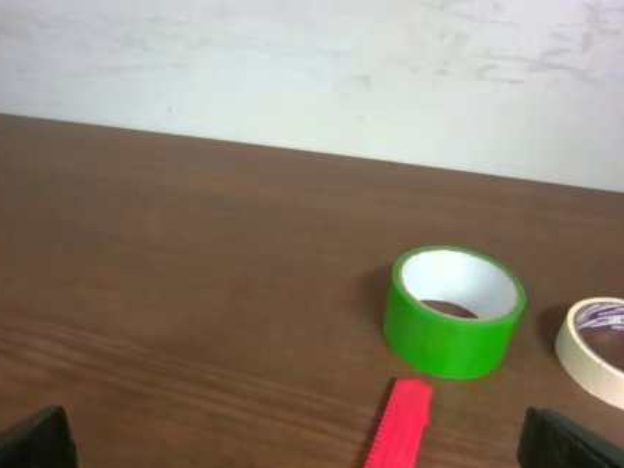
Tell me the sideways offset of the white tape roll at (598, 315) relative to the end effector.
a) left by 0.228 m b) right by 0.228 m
b) right by 0.228 m
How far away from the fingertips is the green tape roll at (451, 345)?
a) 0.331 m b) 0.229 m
b) 0.229 m
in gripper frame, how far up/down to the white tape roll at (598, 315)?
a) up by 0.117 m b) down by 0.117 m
b) down by 0.117 m
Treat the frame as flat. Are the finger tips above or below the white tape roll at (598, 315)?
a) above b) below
b) below
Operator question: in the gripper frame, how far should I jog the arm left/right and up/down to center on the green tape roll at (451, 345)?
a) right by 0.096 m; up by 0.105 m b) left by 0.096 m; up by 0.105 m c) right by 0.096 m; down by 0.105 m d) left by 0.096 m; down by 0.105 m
c) right by 0.096 m; down by 0.105 m
